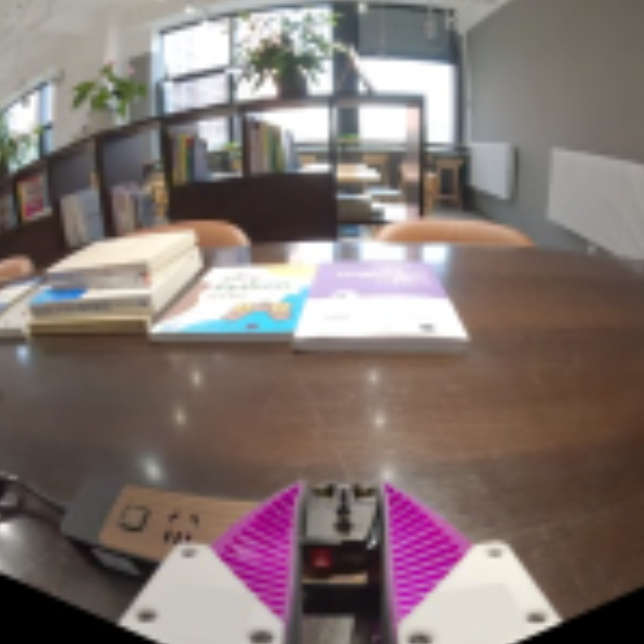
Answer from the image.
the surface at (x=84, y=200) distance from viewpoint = 1782 mm
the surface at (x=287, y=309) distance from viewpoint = 495 mm
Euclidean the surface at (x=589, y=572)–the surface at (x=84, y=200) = 2412 mm
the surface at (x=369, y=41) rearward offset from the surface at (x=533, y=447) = 4551 mm
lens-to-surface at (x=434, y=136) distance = 5512 mm
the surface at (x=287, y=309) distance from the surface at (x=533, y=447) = 339 mm
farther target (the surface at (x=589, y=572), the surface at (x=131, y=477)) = the surface at (x=131, y=477)
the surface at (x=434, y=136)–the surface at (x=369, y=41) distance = 1979 mm
